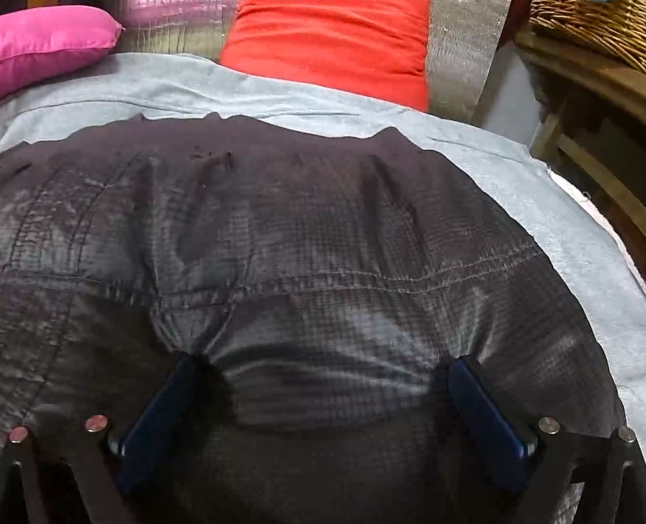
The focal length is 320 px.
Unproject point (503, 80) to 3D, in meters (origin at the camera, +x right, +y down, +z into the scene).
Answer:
(0.433, -0.433, 0.588)

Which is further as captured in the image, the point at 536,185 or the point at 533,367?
the point at 536,185

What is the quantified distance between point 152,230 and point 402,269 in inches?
4.54

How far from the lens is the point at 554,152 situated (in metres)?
0.665

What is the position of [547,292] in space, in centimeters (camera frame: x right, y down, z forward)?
(11.3, 1.6, 13.3)

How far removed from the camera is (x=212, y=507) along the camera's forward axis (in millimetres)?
71

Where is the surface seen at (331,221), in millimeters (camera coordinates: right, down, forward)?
(4, -19, 148)

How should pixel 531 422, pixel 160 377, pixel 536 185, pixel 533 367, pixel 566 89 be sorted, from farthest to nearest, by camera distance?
pixel 566 89 → pixel 536 185 → pixel 533 367 → pixel 160 377 → pixel 531 422

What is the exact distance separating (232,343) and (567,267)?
30.8 cm

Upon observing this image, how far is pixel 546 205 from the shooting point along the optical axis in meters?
0.333

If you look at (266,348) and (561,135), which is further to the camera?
(561,135)

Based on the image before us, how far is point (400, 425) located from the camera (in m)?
0.101

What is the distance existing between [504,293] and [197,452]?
0.472ft

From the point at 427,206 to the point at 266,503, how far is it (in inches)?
6.27

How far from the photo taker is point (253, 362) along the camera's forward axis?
111 millimetres

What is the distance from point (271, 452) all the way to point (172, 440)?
0.033 metres

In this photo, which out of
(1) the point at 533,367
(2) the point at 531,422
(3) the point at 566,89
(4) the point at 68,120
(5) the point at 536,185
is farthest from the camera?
(3) the point at 566,89

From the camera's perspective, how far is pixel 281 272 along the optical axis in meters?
0.127

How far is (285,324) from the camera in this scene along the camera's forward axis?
0.378 ft

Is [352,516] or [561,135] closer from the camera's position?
[352,516]

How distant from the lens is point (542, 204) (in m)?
0.333

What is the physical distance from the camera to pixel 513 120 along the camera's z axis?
0.657m

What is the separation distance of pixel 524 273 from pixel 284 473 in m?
0.143
